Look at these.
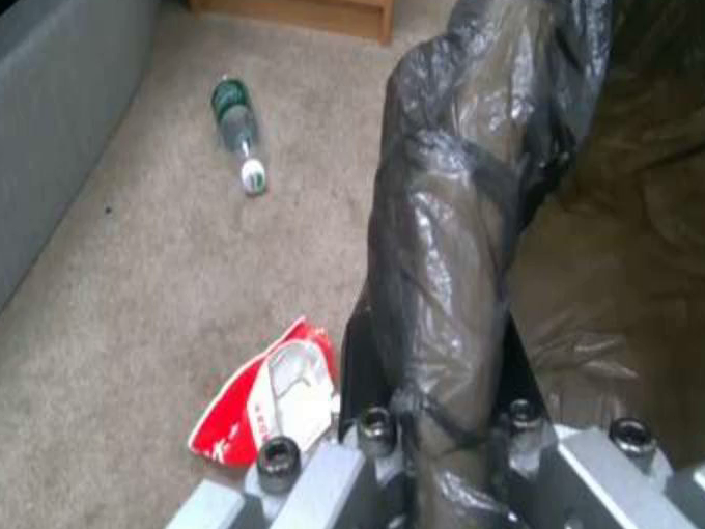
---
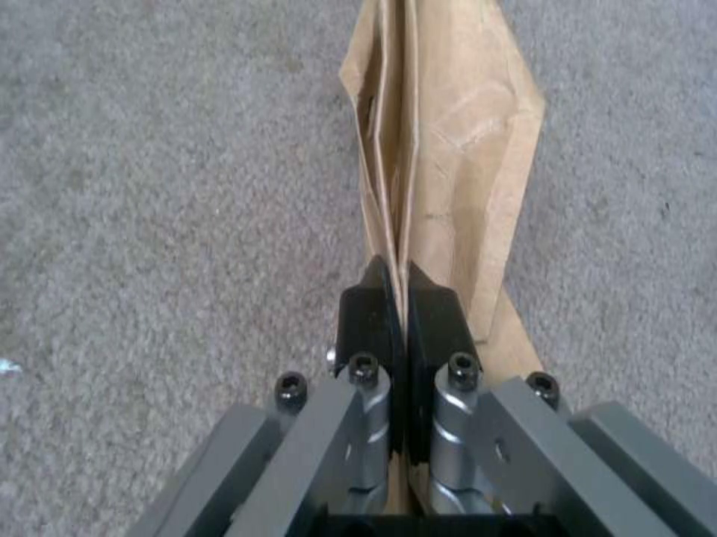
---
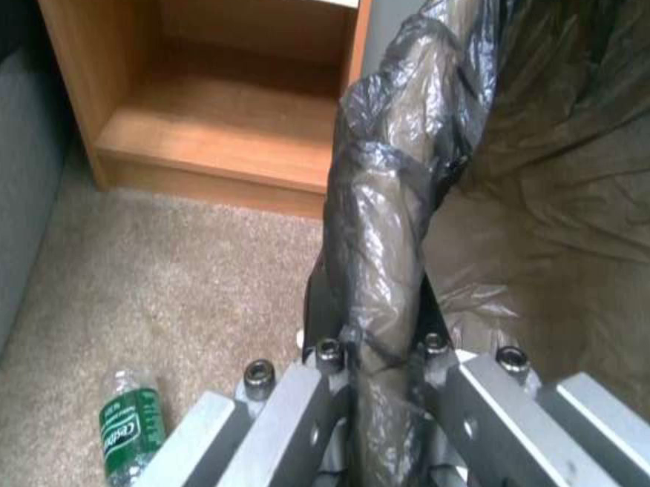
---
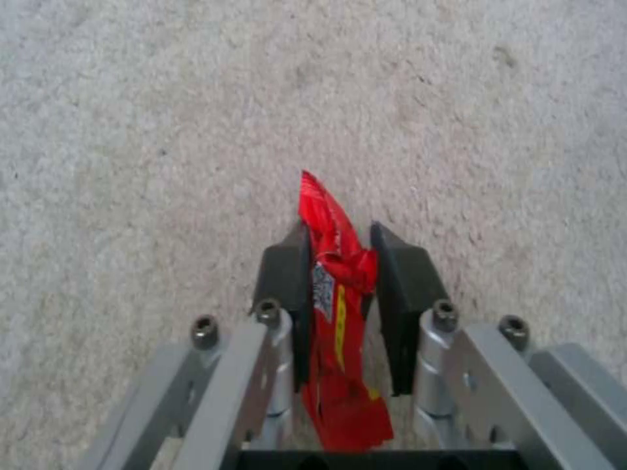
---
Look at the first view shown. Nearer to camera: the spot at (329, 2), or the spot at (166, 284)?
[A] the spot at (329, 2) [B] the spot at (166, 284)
[B]
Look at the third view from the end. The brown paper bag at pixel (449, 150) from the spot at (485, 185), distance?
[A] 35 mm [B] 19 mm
[B]
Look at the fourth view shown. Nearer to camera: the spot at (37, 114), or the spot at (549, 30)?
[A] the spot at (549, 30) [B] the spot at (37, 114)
[B]
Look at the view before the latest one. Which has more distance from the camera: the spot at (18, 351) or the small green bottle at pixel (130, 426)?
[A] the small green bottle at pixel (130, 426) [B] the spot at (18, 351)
[B]
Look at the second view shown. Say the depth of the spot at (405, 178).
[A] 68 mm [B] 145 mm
[B]
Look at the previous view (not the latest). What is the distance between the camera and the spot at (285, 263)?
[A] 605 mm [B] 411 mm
[A]
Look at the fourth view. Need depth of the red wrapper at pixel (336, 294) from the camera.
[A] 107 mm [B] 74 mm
[A]
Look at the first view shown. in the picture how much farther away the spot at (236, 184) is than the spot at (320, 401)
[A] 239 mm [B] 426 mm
[A]
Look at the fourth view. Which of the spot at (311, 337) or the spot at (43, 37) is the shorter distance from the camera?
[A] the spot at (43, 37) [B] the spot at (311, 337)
[B]
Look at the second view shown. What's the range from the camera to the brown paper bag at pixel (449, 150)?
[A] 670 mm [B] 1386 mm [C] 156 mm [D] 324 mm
[C]
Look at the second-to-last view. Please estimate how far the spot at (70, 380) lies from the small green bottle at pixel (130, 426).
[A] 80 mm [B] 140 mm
[B]
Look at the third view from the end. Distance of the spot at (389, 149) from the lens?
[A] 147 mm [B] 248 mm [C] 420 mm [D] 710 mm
[A]
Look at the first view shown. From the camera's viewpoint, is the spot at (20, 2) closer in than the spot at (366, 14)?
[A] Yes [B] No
[A]
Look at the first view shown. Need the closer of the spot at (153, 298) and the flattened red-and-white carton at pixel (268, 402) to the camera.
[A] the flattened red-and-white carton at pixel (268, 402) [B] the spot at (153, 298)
[A]
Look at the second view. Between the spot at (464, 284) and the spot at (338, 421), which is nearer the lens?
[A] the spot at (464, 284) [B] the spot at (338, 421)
[B]
